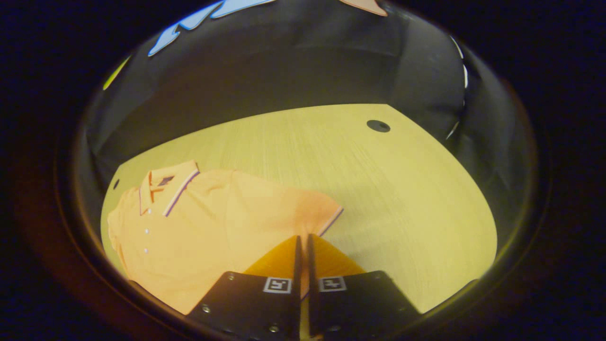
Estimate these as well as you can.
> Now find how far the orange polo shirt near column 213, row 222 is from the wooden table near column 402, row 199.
235 mm
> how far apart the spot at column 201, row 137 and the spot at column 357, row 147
335 mm
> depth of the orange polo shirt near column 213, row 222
154 mm
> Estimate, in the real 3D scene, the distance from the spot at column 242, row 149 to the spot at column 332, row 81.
272 mm
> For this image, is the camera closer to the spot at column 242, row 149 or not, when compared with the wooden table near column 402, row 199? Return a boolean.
False
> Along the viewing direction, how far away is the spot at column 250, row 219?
158 mm
